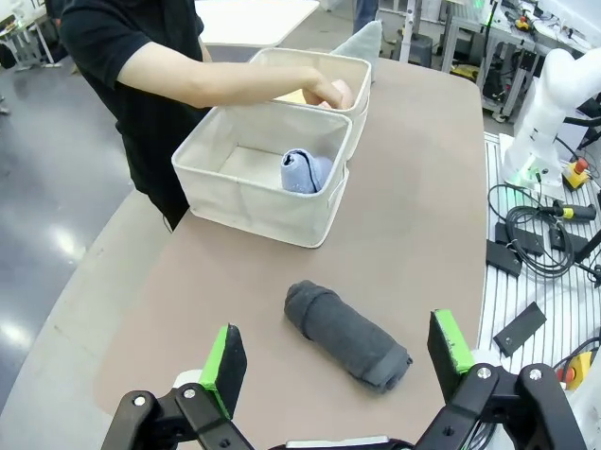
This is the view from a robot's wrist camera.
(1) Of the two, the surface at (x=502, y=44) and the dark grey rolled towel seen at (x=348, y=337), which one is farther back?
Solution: surface at (x=502, y=44)
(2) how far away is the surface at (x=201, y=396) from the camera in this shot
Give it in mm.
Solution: 87
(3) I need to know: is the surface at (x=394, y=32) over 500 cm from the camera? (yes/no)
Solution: no
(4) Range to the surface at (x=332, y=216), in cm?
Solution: 64.2
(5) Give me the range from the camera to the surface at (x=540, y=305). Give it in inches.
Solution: 26.3
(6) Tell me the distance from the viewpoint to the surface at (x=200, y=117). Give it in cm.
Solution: 79.3
